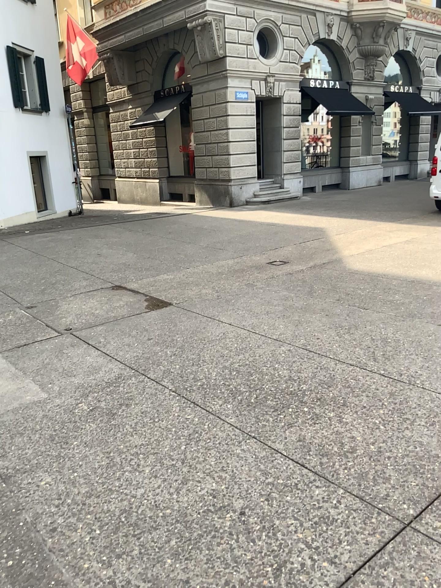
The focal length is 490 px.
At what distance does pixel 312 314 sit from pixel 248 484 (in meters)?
2.39

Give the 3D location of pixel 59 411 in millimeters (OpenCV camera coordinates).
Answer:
(-974, 754, 2984)

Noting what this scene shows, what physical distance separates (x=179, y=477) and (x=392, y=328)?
7.82 feet

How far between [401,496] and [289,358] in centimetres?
154

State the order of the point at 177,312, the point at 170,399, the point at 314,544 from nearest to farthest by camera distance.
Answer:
the point at 314,544
the point at 170,399
the point at 177,312

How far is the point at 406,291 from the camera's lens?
4.89 meters

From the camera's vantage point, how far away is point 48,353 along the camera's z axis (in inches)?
154

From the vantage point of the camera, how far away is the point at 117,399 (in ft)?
10.1

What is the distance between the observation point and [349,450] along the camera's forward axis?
7.95 ft

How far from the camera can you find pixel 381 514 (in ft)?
6.52

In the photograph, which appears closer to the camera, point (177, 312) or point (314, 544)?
point (314, 544)

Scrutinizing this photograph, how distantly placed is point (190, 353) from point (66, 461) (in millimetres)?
1442

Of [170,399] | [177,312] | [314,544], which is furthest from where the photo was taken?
[177,312]

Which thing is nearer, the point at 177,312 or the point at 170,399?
the point at 170,399

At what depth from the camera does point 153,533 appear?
1.97 meters

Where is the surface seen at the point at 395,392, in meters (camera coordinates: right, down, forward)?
(1.05, 0.63, 2.94)

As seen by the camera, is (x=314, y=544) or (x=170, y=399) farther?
(x=170, y=399)

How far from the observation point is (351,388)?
9.97 feet

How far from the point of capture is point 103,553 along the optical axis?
6.21ft

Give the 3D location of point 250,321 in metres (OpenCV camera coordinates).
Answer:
(0.27, 0.30, 4.36)

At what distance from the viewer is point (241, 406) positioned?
2.92 meters

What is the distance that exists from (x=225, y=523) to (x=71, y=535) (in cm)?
63

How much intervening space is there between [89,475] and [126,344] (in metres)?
1.72
